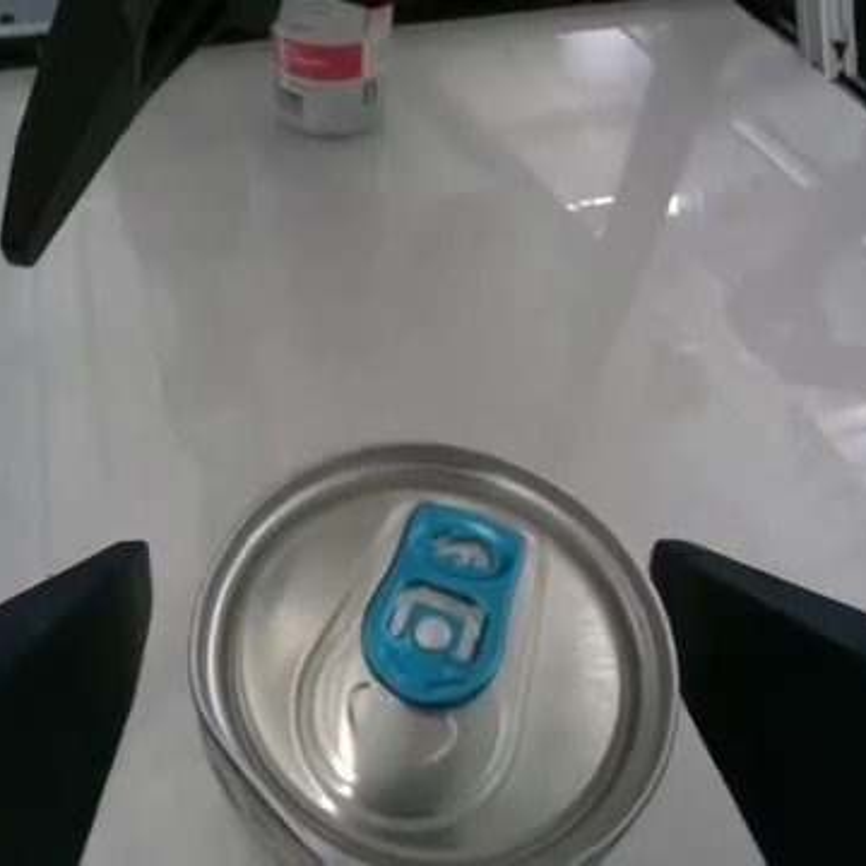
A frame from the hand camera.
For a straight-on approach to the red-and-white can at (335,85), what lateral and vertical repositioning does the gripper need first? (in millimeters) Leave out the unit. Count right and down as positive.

(-9, -88)

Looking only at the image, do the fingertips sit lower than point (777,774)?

no

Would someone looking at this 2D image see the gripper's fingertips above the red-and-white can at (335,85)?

no

